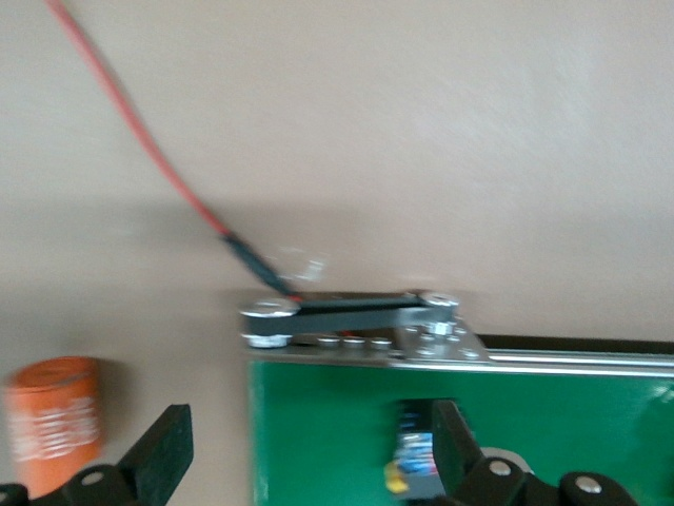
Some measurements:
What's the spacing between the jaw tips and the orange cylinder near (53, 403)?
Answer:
roughly 8.0in
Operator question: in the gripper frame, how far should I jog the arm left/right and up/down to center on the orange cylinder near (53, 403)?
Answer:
6.9in to the left, then 1.6in down
